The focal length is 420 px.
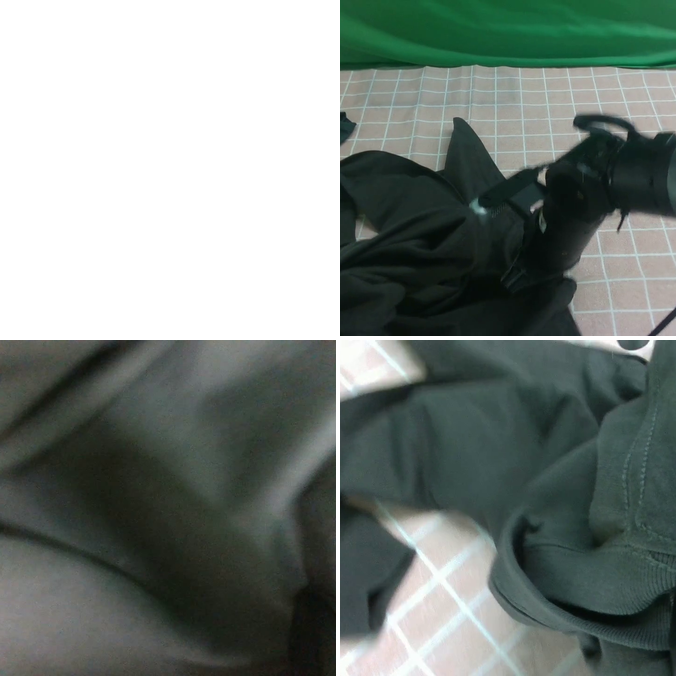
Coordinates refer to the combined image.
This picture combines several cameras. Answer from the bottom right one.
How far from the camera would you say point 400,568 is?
352mm

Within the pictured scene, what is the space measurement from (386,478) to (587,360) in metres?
0.194

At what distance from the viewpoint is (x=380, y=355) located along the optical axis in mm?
431

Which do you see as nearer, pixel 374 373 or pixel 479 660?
pixel 479 660

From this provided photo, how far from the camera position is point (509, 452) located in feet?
1.098

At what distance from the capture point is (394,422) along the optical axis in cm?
35.6

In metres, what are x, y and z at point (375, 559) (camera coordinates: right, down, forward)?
(-0.105, 0.041, 0.354)

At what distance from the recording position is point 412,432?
35.2 cm

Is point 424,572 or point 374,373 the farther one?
point 374,373

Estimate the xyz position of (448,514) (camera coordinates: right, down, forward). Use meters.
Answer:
(-0.049, 0.005, 0.362)

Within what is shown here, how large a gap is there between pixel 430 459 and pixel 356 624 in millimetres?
139

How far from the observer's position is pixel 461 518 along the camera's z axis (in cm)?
35.9

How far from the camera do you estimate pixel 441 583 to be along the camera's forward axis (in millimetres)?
341

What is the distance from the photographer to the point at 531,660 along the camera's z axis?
1.009ft

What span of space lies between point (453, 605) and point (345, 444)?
157 mm

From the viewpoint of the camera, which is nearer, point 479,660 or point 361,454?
point 479,660

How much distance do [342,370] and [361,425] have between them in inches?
3.98
